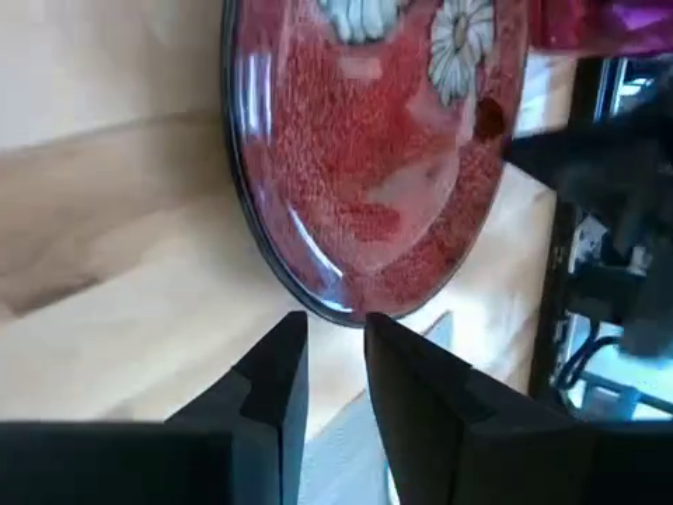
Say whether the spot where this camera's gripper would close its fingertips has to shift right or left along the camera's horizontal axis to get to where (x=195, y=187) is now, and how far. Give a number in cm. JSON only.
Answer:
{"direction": "left", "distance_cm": 4.9}

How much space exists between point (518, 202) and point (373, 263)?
0.705 feet

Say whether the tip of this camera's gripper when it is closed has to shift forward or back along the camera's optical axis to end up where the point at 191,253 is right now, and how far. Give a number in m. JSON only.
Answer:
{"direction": "forward", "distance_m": 0.044}

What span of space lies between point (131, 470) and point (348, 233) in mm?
166

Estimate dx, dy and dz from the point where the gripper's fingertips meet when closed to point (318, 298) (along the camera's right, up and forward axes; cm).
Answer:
(-0.9, 0.3, 6.6)

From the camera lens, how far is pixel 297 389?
0.070 m

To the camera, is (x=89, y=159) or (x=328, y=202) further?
(x=328, y=202)

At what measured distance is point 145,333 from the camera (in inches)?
5.78

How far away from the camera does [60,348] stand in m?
0.127

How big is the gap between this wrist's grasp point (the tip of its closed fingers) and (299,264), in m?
0.063

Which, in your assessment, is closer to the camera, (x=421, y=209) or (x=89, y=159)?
(x=89, y=159)

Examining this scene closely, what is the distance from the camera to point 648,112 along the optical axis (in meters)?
0.226

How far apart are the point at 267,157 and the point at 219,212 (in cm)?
2.6

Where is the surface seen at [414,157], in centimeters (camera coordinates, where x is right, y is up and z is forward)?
(3.7, 4.6, 22.3)

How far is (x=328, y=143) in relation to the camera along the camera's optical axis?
0.586 feet

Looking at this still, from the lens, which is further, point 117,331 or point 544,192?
point 544,192

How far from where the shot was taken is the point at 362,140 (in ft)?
0.634

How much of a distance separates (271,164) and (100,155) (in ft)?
0.178

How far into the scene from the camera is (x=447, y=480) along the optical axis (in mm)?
63

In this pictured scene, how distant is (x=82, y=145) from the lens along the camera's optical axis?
119 millimetres

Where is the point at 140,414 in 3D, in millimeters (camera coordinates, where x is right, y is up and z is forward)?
(-68, -57, 153)

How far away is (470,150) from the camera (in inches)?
10.05

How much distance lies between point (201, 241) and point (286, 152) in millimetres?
44

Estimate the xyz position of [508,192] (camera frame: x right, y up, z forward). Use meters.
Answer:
(0.130, 0.045, 0.356)

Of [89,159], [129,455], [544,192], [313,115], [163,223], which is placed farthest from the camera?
[544,192]

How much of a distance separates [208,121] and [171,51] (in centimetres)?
2.3

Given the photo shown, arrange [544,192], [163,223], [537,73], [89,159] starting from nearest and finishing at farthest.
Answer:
[89,159] → [163,223] → [537,73] → [544,192]
